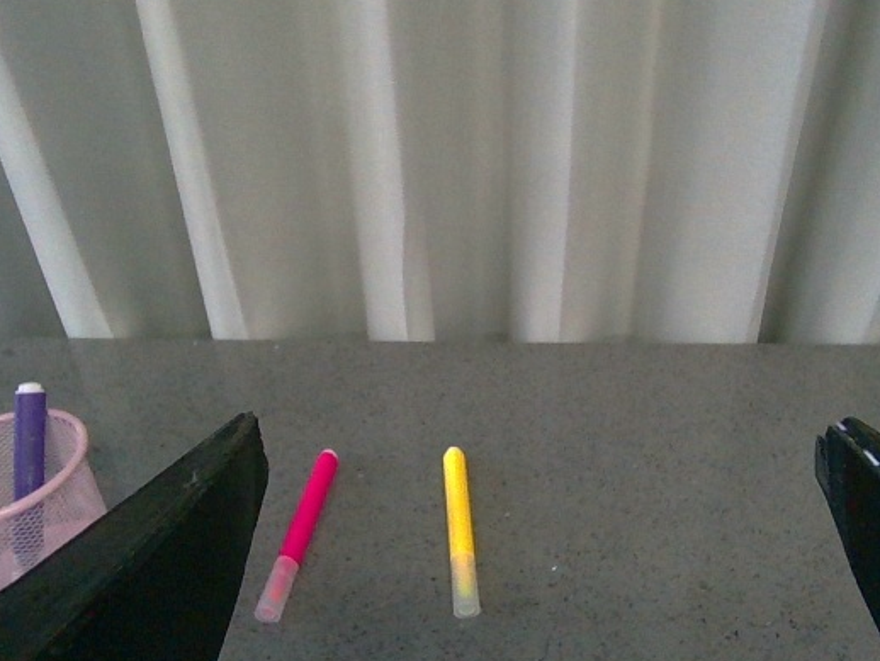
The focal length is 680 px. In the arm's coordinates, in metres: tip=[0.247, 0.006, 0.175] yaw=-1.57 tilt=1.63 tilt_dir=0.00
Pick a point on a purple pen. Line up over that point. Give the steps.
Purple pen: at (28, 531)
Where the gripper would land: below the picture
Offset right in the picture ≈ -0.245 m
Offset up in the picture ≈ 0.172 m
Picture right, in the arm's axes = (cos(yaw), sin(yaw)) = (cos(-1.57), sin(-1.57)) = (0.001, -1.000)
Picture up, in the arm's axes = (-sin(yaw), cos(yaw)) = (1.000, 0.001)
Move = offset right × picture right + offset up × picture up = -0.245 × (0.001, -1.000) + 0.172 × (1.000, 0.001) = (0.172, 0.245) m
Target = tip + move = (0.247, 0.006) + (0.172, 0.245) = (0.419, 0.251) m
Length of the move = √(0.172² + 0.245²) = 0.299 m
Lined up before moving (within 0.02 m)? 0.299 ≥ 0.02, so no
